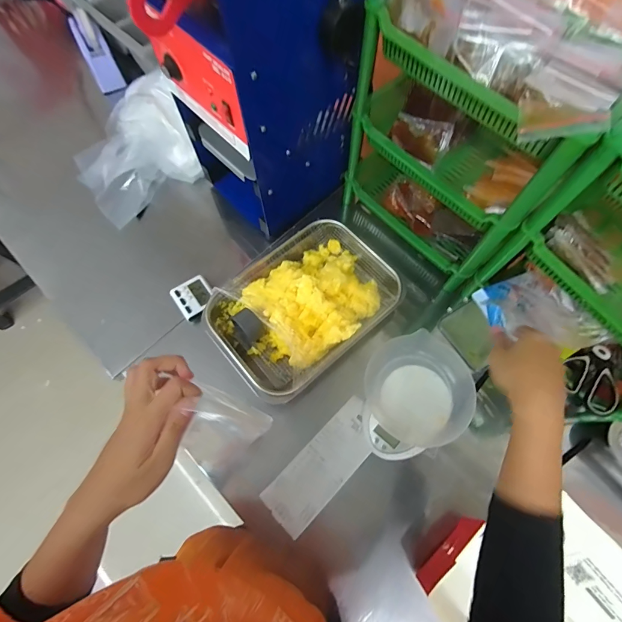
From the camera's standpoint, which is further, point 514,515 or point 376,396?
point 376,396

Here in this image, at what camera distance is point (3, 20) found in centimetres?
100.0

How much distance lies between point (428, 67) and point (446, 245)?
32.7 centimetres

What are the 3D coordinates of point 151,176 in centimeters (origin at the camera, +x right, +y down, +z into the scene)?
(-34.7, -29.3, 74.9)

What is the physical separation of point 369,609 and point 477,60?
0.69 metres

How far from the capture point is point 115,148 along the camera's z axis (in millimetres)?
741

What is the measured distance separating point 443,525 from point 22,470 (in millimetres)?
1944

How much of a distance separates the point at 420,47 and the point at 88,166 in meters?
0.71

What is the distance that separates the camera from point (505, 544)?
31.8 cm

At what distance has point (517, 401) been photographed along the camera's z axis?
320 mm

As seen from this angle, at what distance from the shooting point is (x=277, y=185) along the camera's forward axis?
0.56 m

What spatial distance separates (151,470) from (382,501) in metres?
0.44

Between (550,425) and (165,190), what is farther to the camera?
(165,190)

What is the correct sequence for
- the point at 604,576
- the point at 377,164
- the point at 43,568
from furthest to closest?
the point at 377,164 > the point at 604,576 > the point at 43,568

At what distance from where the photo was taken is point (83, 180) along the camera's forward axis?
74.8 cm

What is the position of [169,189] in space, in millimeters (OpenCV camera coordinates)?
(-310, -266, 754)

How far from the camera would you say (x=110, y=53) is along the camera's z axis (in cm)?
80.9

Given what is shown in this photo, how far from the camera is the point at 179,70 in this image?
45.8 centimetres

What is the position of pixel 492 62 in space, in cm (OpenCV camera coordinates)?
(19.4, -26.7, 36.5)

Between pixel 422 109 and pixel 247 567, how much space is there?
2.375 feet

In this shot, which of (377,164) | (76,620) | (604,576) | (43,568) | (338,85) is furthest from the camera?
(377,164)

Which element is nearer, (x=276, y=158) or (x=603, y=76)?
(x=603, y=76)

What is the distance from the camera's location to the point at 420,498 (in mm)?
562
